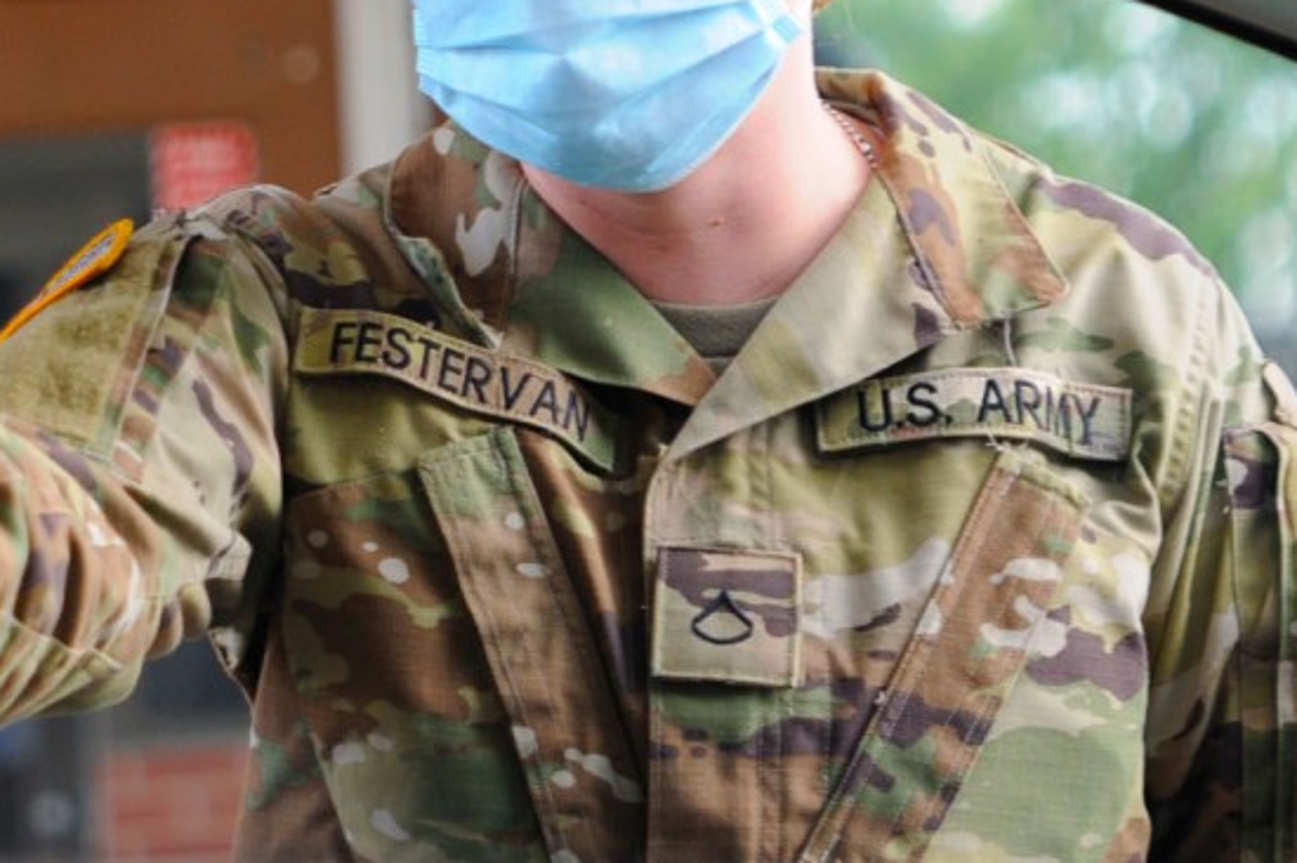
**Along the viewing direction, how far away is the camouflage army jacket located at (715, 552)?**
203.3 centimetres

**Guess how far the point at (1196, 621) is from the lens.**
200.0 centimetres

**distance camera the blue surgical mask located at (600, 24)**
193.8 centimetres

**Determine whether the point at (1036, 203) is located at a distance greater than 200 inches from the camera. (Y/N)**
N

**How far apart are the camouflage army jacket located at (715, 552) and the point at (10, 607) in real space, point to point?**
36.6 centimetres

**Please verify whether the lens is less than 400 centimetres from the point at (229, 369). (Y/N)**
Y

